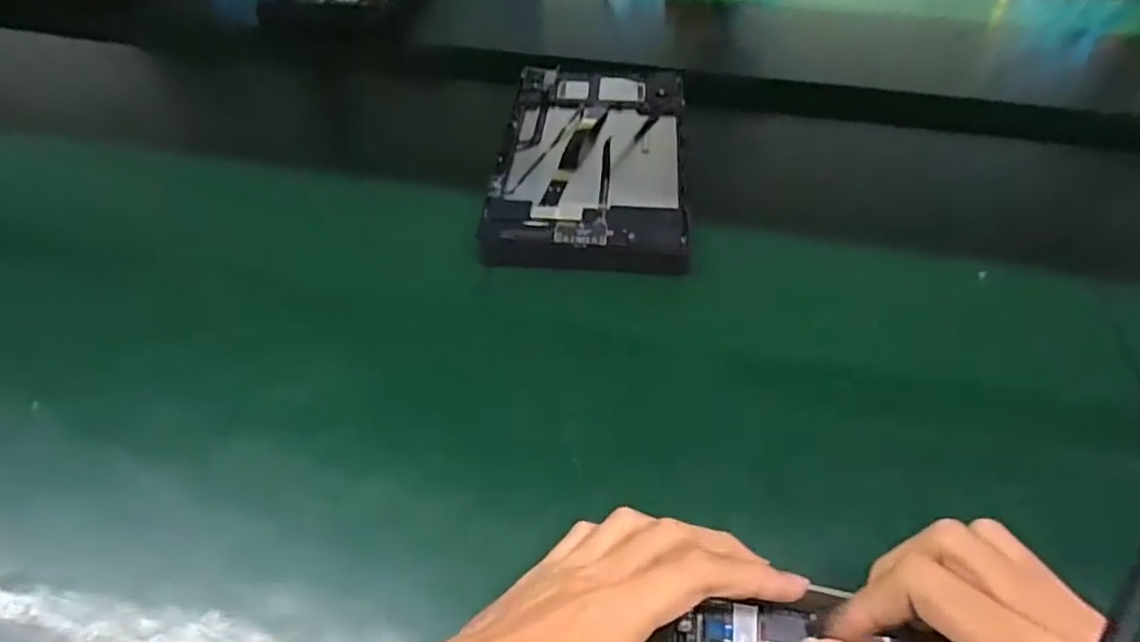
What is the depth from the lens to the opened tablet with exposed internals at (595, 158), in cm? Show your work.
Edges: (476, 231), (689, 230)
Physical size across the line of sight: about 17.5 cm
Apparent size = sqrt((689 - 476)^2 + (231 - 230)^2) = 213 px
Focal length: about 630 px
Depth = focal length * physical size / apparent size = 630 * 17.5 / 213 = 51.8 cm
